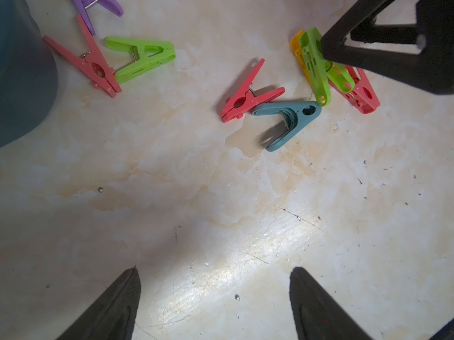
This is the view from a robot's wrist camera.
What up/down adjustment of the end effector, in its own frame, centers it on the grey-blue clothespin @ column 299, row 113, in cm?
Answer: Up: 5 centimetres
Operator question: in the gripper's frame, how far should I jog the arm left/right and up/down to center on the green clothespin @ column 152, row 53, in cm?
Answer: Left: 4 centimetres, up: 9 centimetres
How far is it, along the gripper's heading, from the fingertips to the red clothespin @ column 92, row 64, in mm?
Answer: 93 millimetres
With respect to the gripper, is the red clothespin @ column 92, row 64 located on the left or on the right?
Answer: Left
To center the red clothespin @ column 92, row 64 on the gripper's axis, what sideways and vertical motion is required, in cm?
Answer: Left: 8 centimetres, up: 8 centimetres
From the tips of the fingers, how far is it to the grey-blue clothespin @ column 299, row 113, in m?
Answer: 0.13 metres
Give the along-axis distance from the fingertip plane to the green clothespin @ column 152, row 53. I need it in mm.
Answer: 116 millimetres
